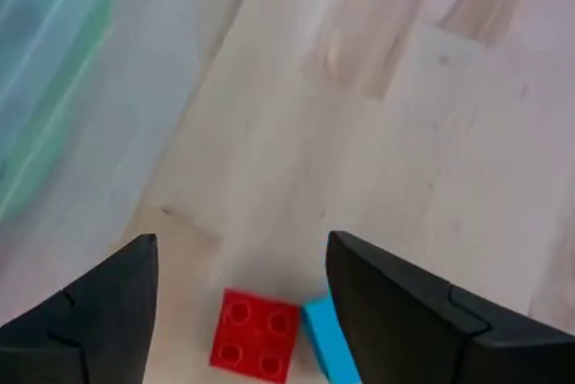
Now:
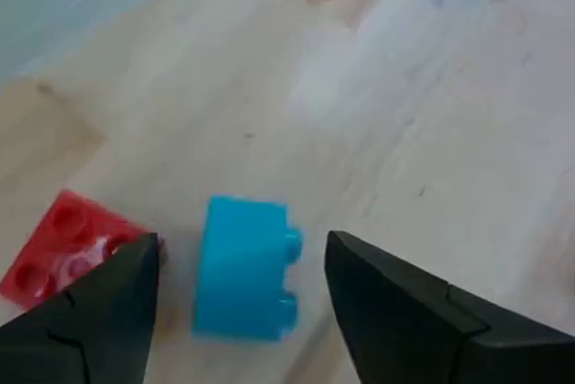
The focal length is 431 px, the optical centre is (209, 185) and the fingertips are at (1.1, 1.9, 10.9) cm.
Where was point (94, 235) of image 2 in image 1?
[259, 319]
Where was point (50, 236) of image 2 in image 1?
[233, 325]
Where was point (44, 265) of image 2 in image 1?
[237, 344]
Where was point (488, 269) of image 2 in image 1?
[515, 279]
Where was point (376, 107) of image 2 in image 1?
[412, 166]
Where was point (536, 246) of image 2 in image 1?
[549, 250]
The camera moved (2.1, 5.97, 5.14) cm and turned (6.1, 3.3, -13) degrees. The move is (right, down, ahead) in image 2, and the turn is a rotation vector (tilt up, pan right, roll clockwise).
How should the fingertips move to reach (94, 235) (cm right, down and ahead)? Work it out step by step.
Match in image 1: (259, 319)
Lens distortion: small
Corrected for the turn = (259, 319) rotated by (-6.1, -3.3, 13) degrees = (198, 376)
Disparity in y = 376 - 235 = 141 px
Pixels from centre = 376 - 185 = 191 px
Depth = (focal length * move down - pixels from centre * move ahead) / disparity = (431 * 5.97 - 191 * 5.14) / 141 = (2573.07 - 981.74) / 141 = 1591.33 / 141 = 11.3 cm
Right of the camera = (x - centre x) * depth / focal length = (94 - 209) * 11.3 / 431 = -3.0 cm
Down from the camera = (y - centre y) * depth / focal length = (235 - 185) * 11.3 / 431 = 1.3 cm
From the fingertips = (right, down, depth) - fingertips = (-3.0, 1.3, 11.3) - (1.1, 1.9, 10.9) = (-4.1, -0.6, 0.4) cm
Between the fingers? maybe
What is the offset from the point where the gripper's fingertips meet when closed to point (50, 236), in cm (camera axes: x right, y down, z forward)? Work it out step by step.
Match in image 1: (233, 325)
Lens distortion: small
Corrected for the turn = (233, 325) rotated by (-6.1, -3.3, 13) degrees = (170, 377)
Disparity in y = 377 - 236 = 141 px
Pixels from centre = 377 - 185 = 192 px
Depth = (focal length * move down - pixels from centre * move ahead) / disparity = (431 * 5.97 - 192 * 5.14) / 141 = (2573.07 - 986.88) / 141 = 1586.19 / 141 = 11.2 cm
Right of the camera = (x - centre x) * depth / focal length = (50 - 209) * 11.2 / 431 = -4.1 cm
Down from the camera = (y - centre y) * depth / focal length = (236 - 185) * 11.2 / 431 = 1.3 cm
From the fingertips = (right, down, depth) - fingertips = (-4.1, 1.3, 11.2) - (1.1, 1.9, 10.9) = (-5.2, -0.6, 0.3) cm
Between the fingers? no
